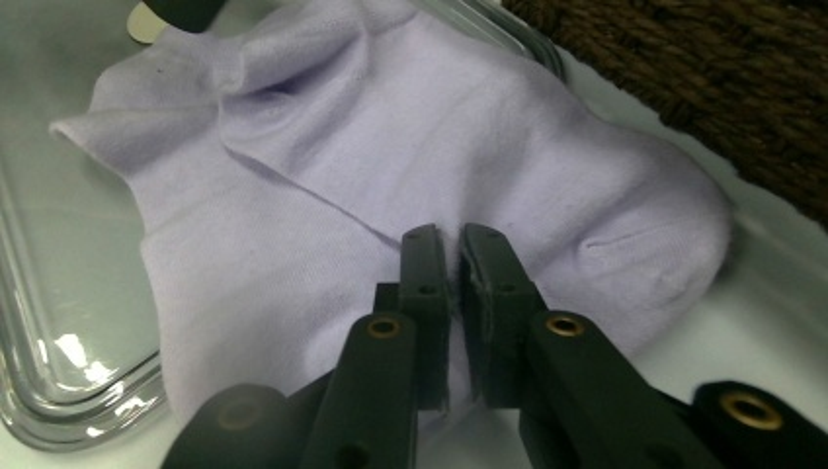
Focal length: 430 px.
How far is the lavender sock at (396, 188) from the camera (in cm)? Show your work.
Actual size ≈ 14.4 cm
Endpoints: (144, 228), (671, 146)
Size in pixels = √((671 − 144)² + (228 − 146)²) = 533 px
Distance = focal length × actual size / size in pixels = 430 × 14.4 / 533 = 11.6 cm
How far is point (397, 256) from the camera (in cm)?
10.0
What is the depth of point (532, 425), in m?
0.067
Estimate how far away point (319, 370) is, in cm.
9.1
